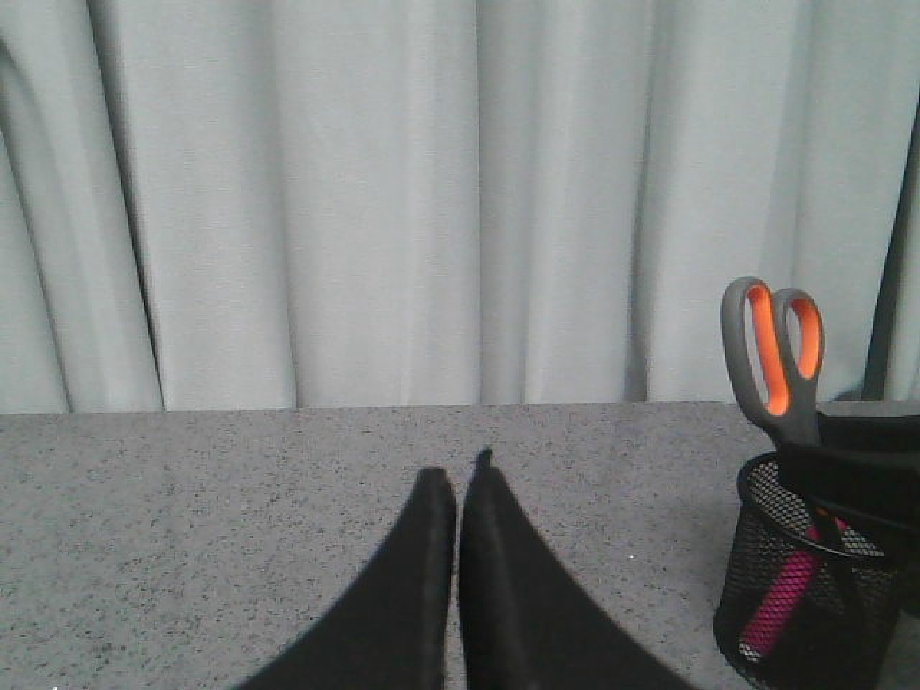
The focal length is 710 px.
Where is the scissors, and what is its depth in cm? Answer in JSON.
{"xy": [787, 416], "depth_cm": 33.5}
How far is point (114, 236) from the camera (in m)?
0.531
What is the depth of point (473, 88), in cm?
51.9
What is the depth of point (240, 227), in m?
0.542
